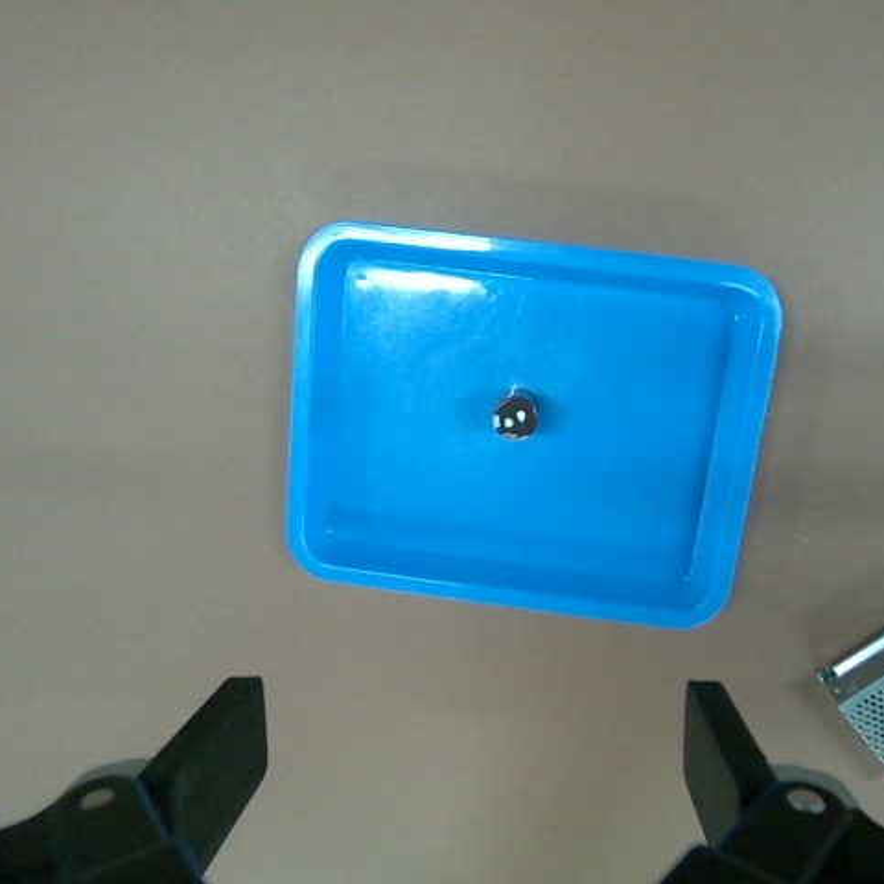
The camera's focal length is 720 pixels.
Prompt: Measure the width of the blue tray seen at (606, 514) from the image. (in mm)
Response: About 333 millimeters

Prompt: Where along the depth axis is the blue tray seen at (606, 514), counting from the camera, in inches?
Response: About 21.6 inches

